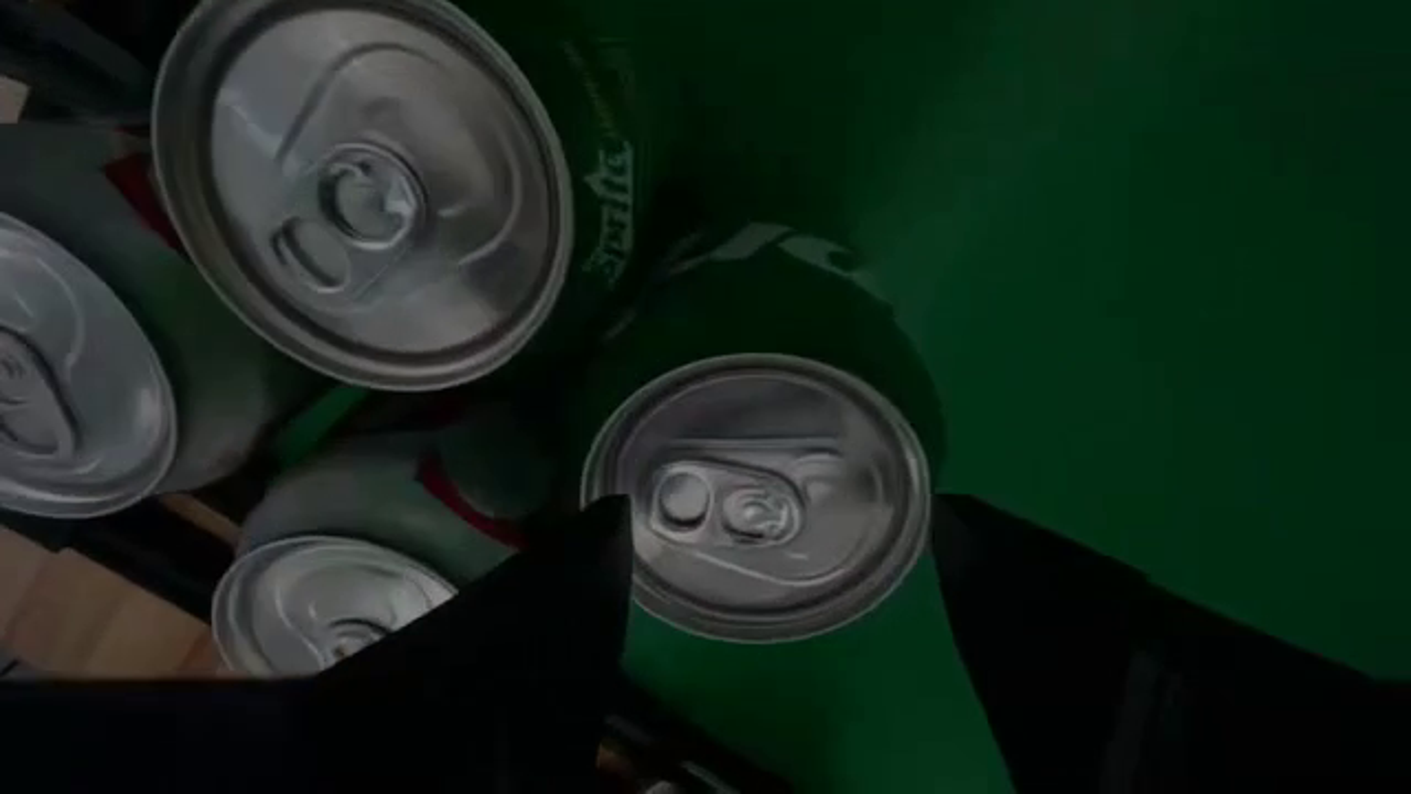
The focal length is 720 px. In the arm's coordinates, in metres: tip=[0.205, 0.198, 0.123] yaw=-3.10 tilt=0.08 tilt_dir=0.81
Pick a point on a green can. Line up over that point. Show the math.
Green can: at (757, 422)
Where the gripper would land: (776, 517)
Error right in the image ≈ -0.003 m
Error up in the image ≈ 0.015 m
Image right, in the arm's axes = (cos(yaw), sin(yaw)) = (cos(-3.10), sin(-3.10)) = (-0.999, -0.042)
Image up, in the arm's axes = (-sin(yaw), cos(yaw)) = (0.042, -0.999)
Move = error right × image right + error up × image up = -0.003 × (-0.999, -0.042) + 0.015 × (0.042, -0.999) = (0.004, -0.015) m
New position = tip + move = (0.205, 0.198) + (0.004, -0.015) = (0.209, 0.183) m
Length of the move = √(0.004² + (-0.015)²) = 0.016 m
Lined up to begin with (within 0.02 m)? 0.016 < 0.02, so yes
